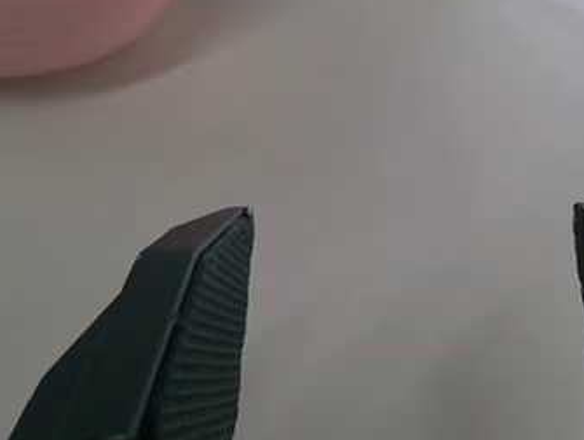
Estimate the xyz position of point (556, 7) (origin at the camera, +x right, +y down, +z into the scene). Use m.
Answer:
(0.129, -0.103, 0.316)

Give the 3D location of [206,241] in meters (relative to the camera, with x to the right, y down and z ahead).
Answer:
(-0.010, 0.002, 0.082)

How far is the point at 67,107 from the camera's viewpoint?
220mm

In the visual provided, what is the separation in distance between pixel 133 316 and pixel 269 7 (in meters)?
0.224

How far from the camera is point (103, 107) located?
222 mm

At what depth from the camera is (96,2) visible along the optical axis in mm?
199

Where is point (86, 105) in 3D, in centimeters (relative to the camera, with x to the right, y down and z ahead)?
(-6.5, -3.7, 22.2)

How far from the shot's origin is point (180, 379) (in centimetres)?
6.9

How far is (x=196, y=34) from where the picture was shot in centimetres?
25.4

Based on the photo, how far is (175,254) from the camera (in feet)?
0.261

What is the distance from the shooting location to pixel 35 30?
7.75 inches

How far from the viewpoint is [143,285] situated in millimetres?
75

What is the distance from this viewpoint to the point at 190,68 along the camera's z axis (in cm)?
24.1
